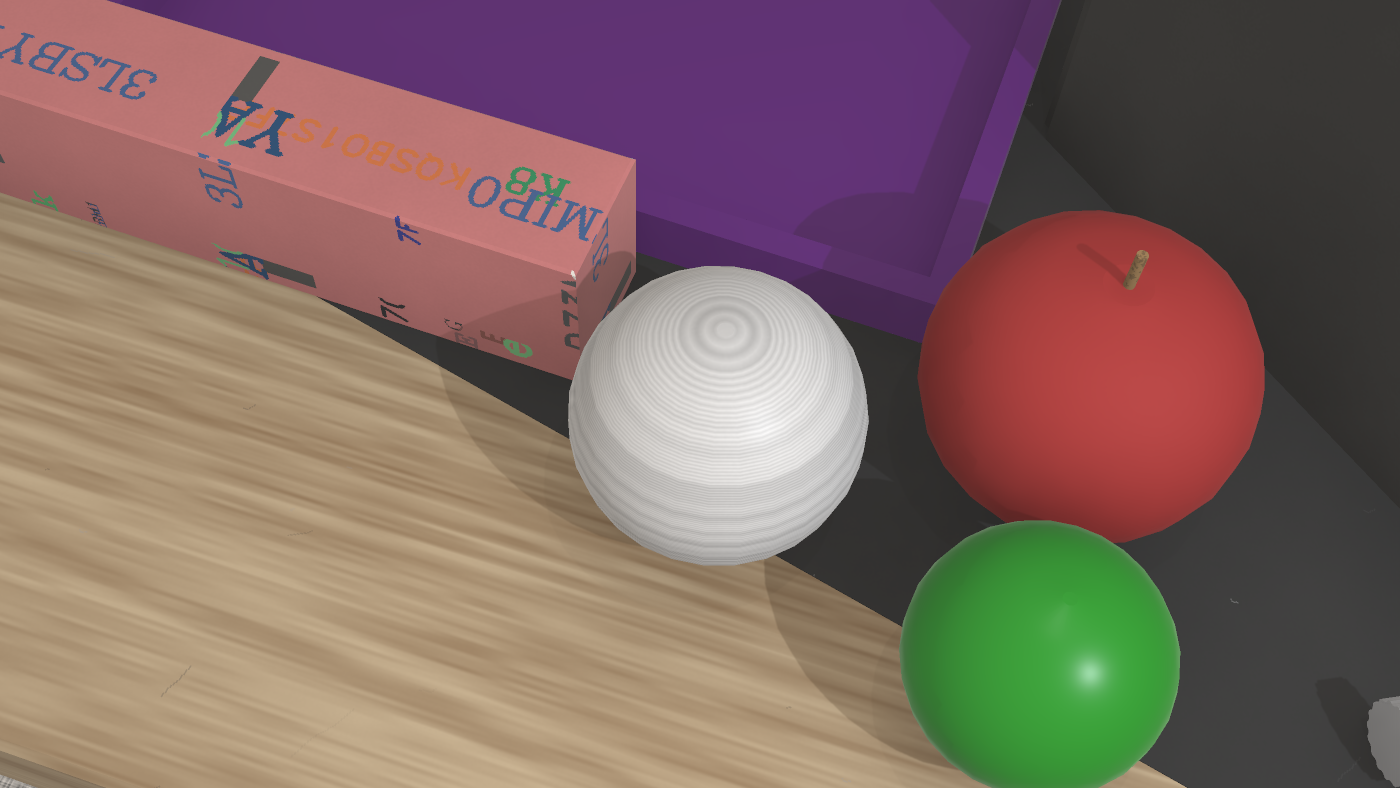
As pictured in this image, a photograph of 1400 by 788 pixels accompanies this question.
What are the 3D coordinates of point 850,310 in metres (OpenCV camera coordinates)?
(0.039, -0.022, 0.390)

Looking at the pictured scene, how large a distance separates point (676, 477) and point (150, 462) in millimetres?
140

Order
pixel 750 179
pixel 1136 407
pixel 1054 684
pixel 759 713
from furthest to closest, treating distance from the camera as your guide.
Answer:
pixel 750 179
pixel 759 713
pixel 1136 407
pixel 1054 684

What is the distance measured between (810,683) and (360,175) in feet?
0.516

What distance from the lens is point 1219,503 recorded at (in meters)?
0.368

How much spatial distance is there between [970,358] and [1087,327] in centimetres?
2.6

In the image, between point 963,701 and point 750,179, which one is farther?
point 750,179

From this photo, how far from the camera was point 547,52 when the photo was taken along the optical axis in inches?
17.24

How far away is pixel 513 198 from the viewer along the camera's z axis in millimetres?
353

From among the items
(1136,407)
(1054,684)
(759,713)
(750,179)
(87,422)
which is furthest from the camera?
(750,179)

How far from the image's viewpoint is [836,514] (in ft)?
1.190

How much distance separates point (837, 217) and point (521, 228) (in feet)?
0.326

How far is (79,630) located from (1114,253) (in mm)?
243

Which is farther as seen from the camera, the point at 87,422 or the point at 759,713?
the point at 87,422

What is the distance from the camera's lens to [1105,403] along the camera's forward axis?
1.010 ft

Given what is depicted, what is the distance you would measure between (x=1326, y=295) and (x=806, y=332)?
0.134m

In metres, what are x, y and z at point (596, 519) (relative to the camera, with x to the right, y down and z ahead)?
(-0.025, 0.030, 0.360)

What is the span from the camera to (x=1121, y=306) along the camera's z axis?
0.312 meters

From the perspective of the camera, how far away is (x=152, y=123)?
1.185ft

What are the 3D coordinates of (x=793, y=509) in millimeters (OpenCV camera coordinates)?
(20, 24, 315)

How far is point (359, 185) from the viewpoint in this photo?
1.159 feet

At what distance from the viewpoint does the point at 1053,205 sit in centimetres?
41.8
